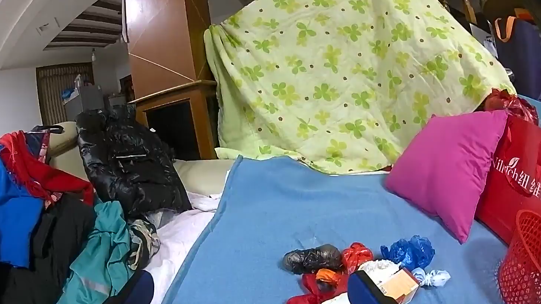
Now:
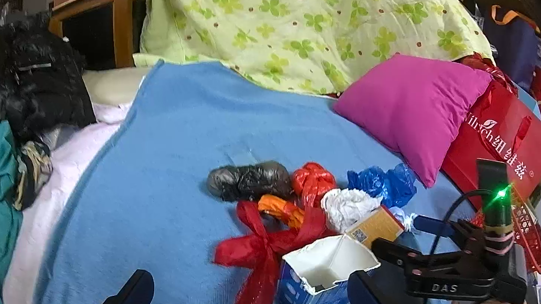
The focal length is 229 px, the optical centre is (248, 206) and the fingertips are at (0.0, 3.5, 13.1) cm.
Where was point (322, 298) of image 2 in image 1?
out of view
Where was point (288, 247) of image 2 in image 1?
[329, 298]
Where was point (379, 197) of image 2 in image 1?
[401, 263]
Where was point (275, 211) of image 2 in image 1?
[327, 279]
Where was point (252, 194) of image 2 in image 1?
[313, 268]
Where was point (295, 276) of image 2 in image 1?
out of view
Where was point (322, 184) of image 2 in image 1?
[361, 258]
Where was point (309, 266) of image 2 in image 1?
out of view
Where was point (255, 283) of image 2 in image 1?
out of view
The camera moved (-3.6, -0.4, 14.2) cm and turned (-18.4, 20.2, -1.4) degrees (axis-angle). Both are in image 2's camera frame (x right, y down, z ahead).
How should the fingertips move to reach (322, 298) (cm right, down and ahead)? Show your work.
Same point in image 1: out of view, so can't triangulate
Depth ≈ 15.9 cm
Right of the camera ≈ 5.7 cm
Down from the camera ≈ 7.1 cm
From the fingertips = (right, down, depth) - fingertips = (5.7, 7.1, 15.9) - (0.0, 3.5, 13.1) = (5.7, 3.6, 2.8) cm
Would the fingertips close on that exact spot? no
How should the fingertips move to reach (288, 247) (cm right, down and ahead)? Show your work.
Same point in image 1: (329, 298)
Lens distortion: too large to triangulate
Depth ≈ 20.9 cm
Right of the camera = (x - centre x) · depth / focal length = (288 - 248) · 20.9 / 229 = 3.7 cm
Down from the camera = (y - centre y) · depth / focal length = (247 - 206) · 20.9 / 229 = 3.7 cm
From the fingertips = (right, down, depth) - fingertips = (3.7, 3.7, 20.9) - (0.0, 3.5, 13.1) = (3.7, 0.2, 7.8) cm
Would the fingertips close on that exact spot? no
